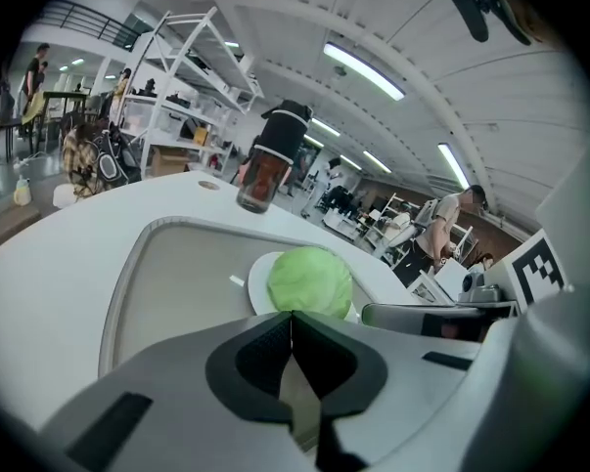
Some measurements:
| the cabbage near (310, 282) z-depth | 0.125 m. |
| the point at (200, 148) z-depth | 1.590 m. |
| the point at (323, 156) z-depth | 5.202 m. |
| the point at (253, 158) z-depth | 0.279 m. |
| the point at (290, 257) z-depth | 0.147 m. |
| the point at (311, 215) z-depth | 4.021 m. |
